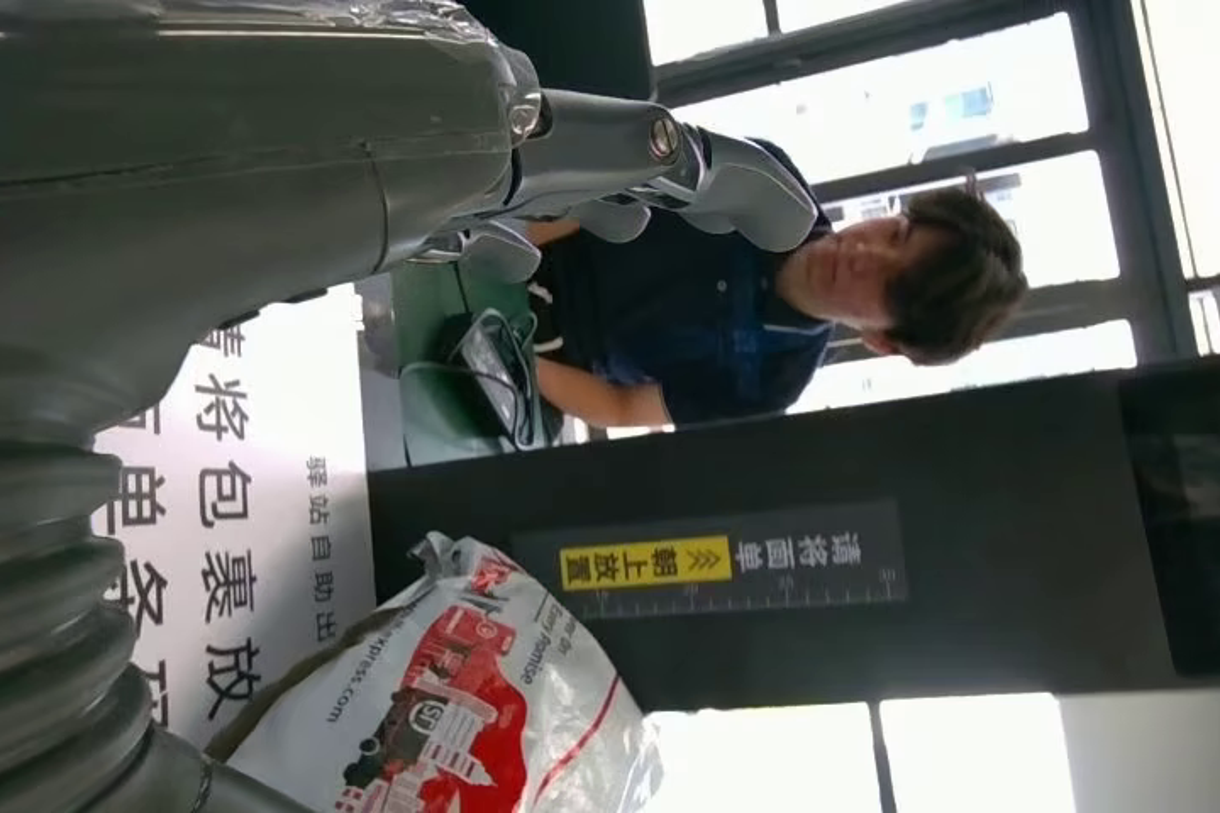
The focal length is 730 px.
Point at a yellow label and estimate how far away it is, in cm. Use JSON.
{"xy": [671, 559], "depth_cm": 37.4}
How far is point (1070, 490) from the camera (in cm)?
32.6
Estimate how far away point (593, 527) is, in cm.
38.6
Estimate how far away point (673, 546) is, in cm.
37.4
